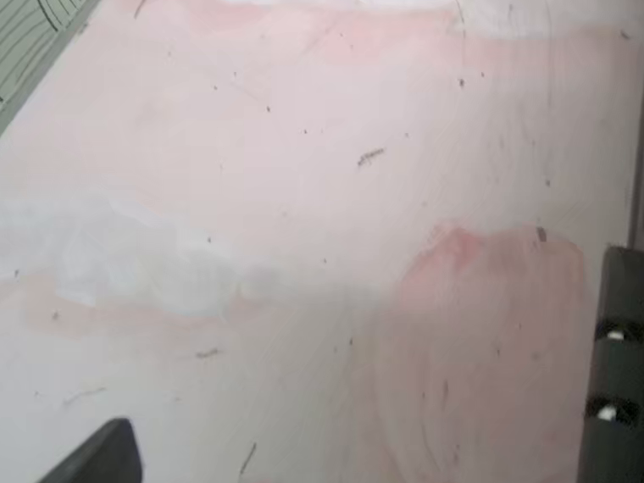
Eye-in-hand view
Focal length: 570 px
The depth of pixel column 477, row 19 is 27.8 centimetres.
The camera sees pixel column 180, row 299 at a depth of 23.7 centimetres.
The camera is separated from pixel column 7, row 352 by 24.1 centimetres.
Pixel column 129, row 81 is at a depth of 29.8 centimetres.
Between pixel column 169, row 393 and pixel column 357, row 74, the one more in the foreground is pixel column 169, row 393.
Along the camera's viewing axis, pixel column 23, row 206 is 27.3 centimetres out.
